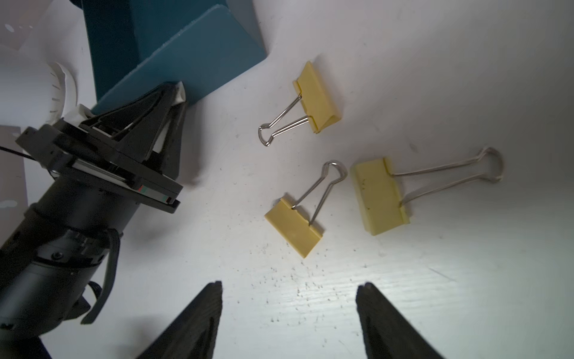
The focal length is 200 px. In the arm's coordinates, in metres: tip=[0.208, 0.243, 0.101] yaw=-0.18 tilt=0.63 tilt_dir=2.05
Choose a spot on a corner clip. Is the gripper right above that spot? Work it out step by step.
Corner clip: pixel (319, 96)
Going straight down, the gripper lands at: (331, 241)
Gap right in the picture ≈ -0.008 m
Gap up in the picture ≈ 0.117 m
Picture right, in the arm's axes = (cos(yaw), sin(yaw)) = (cos(-0.18), sin(-0.18)) = (0.984, -0.179)
Picture up, in the arm's axes = (-sin(yaw), cos(yaw)) = (0.179, 0.984)
Move = gap right × picture right + gap up × picture up = -0.008 × (0.984, -0.179) + 0.117 × (0.179, 0.984) = (0.013, 0.117) m
Target = tip + move = (0.208, 0.243) + (0.013, 0.117) = (0.221, 0.360) m
Length of the move = √(0.013² + 0.117²) = 0.118 m
Lined up (within 0.02 m)? 0.118 ≥ 0.02, so no
